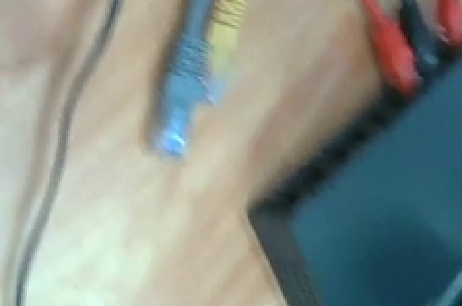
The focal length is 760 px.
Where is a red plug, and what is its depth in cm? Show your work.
Location: (396, 57)
Opposite edges: (382, 22), (410, 94)
Span in pixels = sqrt((410 - 382)^2 + (94 - 22)^2) = 77 px
True span: about 3.6 cm
Depth = focal length * true span / span in pixels = 760 * 3.6 / 77 = 35.5 cm
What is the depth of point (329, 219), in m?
0.314
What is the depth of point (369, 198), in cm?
33.0
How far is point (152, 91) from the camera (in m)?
0.272
